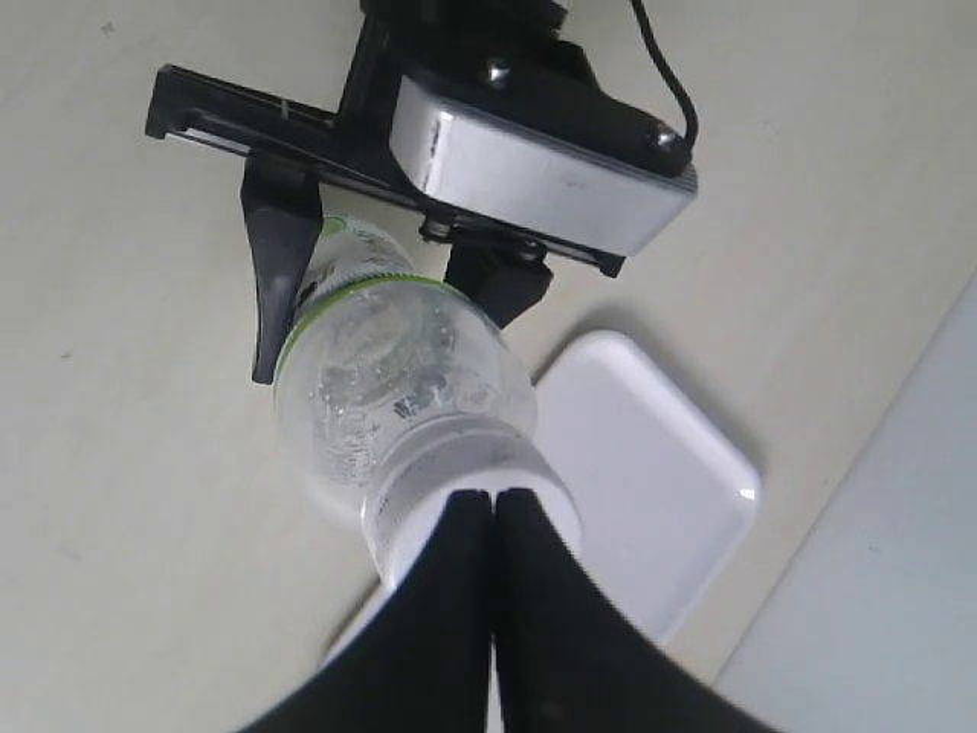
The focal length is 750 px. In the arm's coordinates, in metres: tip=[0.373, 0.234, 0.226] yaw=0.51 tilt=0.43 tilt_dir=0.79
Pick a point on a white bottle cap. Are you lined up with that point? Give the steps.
White bottle cap: at (446, 457)
Where the gripper would land: (431, 473)
Error right in the image ≈ 0.001 m
Error up in the image ≈ 0.006 m
Image right, in the arm's axes = (cos(yaw), sin(yaw)) = (cos(0.51), sin(0.51)) = (0.873, 0.488)
Image up, in the arm's axes = (-sin(yaw), cos(yaw)) = (-0.488, 0.873)
Move = error right × image right + error up × image up = 0.001 × (0.873, 0.488) + 0.006 × (-0.488, 0.873) = (-0.002, 0.006) m
Target = tip + move = (0.373, 0.234) + (-0.002, 0.006) = (0.371, 0.240) m
Distance to move = √((-0.002)² + 0.006²) = 0.006 m
Lined up (within 0.02 m)? 0.006 < 0.02, so yes
